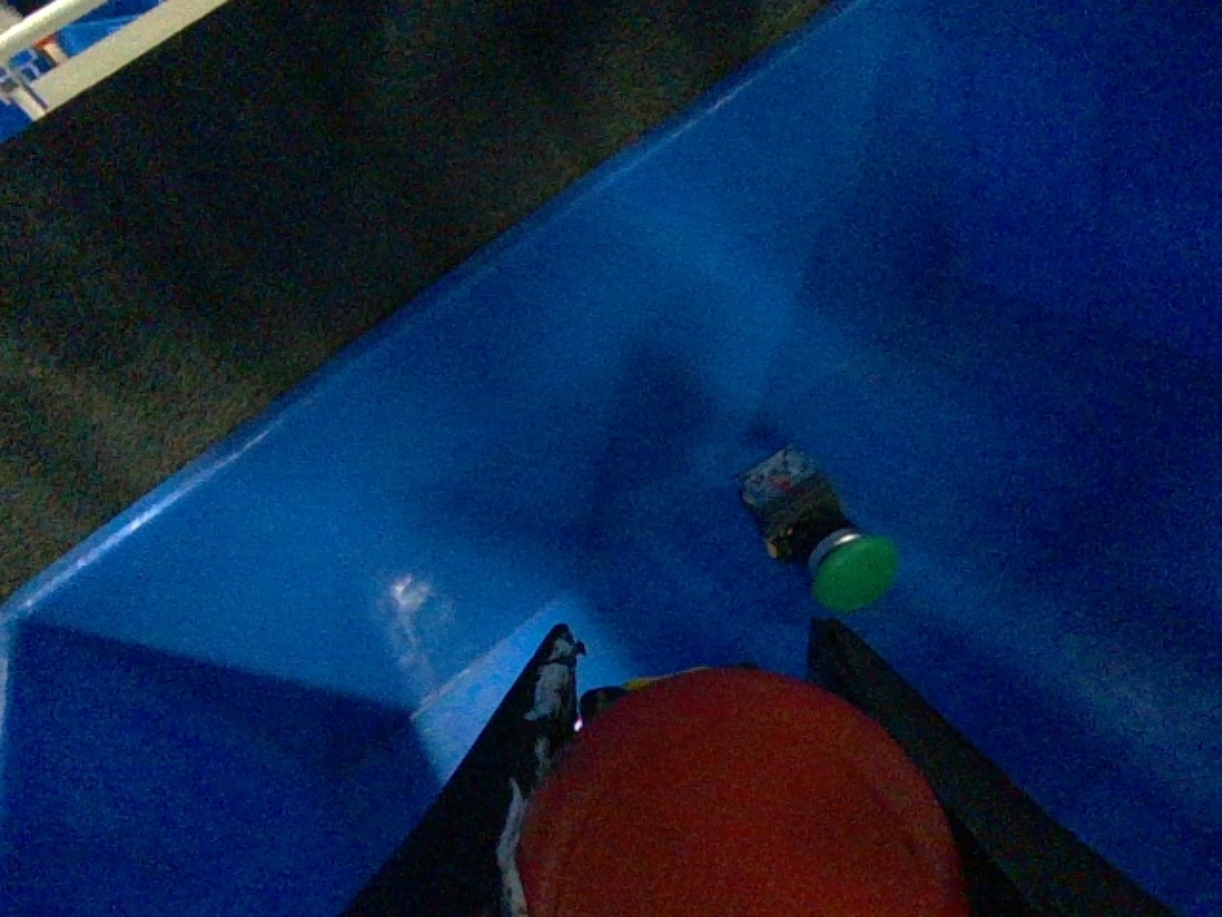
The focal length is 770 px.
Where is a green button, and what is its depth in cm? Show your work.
Location: (854, 574)
Endpoints: (814, 595), (896, 554)
Span in pixels = sqrt((896 - 814)**2 + (595 - 554)**2) = 92 px
Real span ~ 4.0 cm
Depth = focal length * real span / span in pixels = 770 * 4.0 / 92 = 33.5 cm
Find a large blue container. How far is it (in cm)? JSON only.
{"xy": [919, 256], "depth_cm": 41.9}
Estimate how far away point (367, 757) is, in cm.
36.6
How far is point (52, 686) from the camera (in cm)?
25.1
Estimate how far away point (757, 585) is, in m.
0.356
